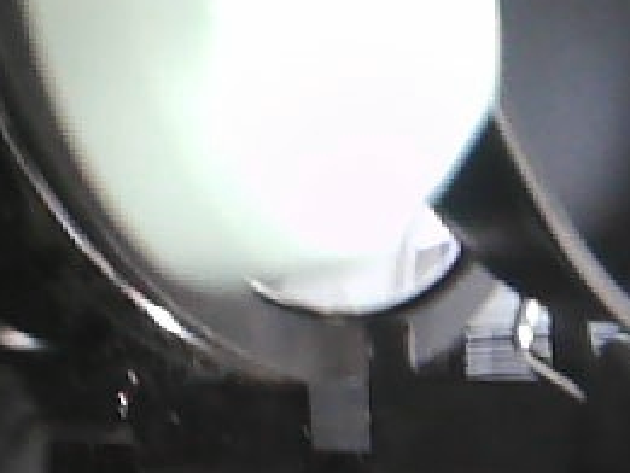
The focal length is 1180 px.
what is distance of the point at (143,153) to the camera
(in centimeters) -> around 6.8 centimeters
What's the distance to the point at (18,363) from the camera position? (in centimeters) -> around 18.6 centimeters
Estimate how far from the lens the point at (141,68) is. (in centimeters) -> around 6.6 centimeters
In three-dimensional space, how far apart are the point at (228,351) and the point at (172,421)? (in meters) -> around 0.015 meters
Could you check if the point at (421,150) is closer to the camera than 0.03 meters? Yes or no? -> no
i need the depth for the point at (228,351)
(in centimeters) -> around 21.1 centimeters
